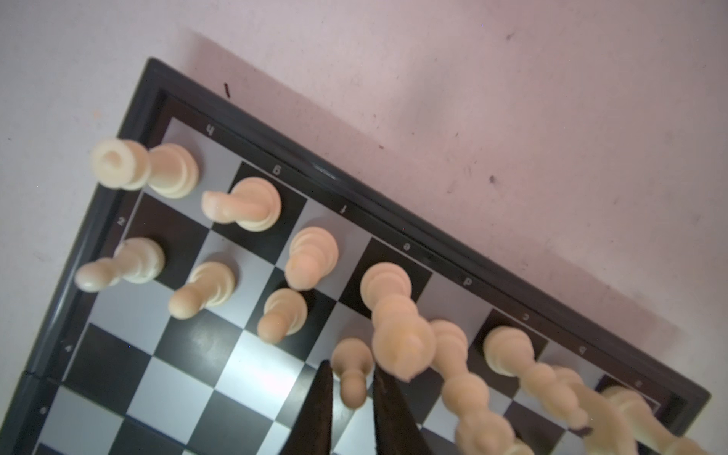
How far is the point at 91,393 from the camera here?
0.099 m

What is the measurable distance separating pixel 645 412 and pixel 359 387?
111 mm

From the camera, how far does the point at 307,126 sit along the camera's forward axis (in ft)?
0.364

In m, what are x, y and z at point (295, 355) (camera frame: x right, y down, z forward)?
(-0.028, 0.048, 0.101)

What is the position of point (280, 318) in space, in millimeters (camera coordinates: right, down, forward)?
(-26, 26, 78)

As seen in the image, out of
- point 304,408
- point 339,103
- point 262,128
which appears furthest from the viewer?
point 339,103

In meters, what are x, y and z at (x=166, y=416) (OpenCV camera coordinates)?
(-0.082, 0.073, 0.102)

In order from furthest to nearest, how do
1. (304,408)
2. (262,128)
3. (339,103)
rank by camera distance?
(339,103), (262,128), (304,408)

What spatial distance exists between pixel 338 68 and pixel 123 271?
0.352 feet

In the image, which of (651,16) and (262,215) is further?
(651,16)

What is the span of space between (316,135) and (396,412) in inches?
3.88

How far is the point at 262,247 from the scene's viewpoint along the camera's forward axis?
96 millimetres

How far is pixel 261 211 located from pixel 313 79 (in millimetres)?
65

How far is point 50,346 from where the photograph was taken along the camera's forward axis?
95mm

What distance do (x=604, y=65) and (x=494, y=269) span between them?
0.097 meters

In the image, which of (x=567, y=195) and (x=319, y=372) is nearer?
(x=319, y=372)

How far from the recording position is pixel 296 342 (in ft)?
0.331

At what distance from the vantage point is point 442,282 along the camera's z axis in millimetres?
102

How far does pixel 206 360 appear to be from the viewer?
100 millimetres

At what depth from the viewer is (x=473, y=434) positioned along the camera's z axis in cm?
6.3

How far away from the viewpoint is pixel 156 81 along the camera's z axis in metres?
0.085

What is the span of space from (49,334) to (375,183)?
14.3 centimetres

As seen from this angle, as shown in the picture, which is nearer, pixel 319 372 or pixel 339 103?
pixel 319 372
